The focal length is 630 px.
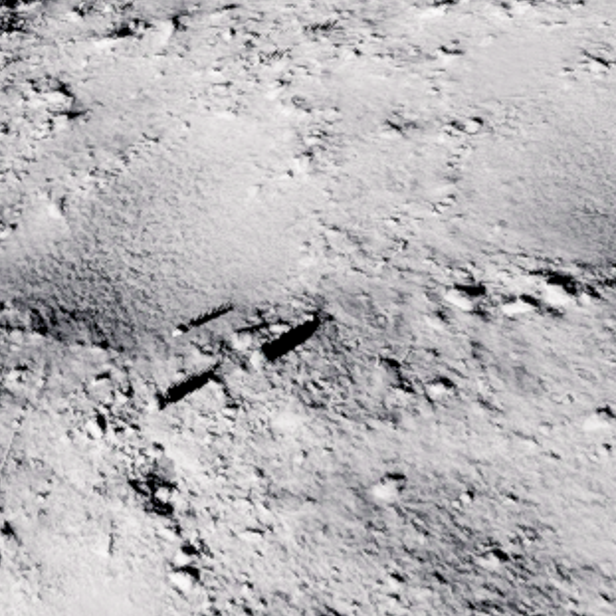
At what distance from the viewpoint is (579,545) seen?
1.02 meters

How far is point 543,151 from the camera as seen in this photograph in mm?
1725

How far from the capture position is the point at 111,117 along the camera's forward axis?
8.07 feet

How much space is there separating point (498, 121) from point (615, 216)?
49 centimetres

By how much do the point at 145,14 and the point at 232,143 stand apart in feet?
3.58

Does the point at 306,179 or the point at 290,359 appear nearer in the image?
the point at 290,359

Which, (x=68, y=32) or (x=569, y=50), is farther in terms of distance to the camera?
(x=68, y=32)

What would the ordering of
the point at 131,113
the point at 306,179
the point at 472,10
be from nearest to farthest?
the point at 306,179 < the point at 472,10 < the point at 131,113

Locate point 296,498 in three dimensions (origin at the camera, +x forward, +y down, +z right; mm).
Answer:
(1249, 390, -24)

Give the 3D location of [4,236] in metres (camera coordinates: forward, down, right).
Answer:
(2.16, -0.20, -0.94)

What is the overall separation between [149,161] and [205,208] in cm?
36

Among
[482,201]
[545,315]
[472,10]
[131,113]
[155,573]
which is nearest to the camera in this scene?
[155,573]

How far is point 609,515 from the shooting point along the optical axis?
3.43ft

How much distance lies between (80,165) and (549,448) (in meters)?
1.82

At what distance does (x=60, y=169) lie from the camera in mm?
2332

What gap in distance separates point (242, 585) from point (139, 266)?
40.1 inches

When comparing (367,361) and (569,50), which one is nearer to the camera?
(367,361)

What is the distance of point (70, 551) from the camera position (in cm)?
132

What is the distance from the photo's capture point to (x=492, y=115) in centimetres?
188

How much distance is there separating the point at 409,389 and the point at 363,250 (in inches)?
17.9

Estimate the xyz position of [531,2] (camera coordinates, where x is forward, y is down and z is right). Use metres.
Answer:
(2.20, -0.94, 0.72)

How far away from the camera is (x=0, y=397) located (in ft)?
5.55

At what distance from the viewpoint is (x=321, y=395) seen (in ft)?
4.61
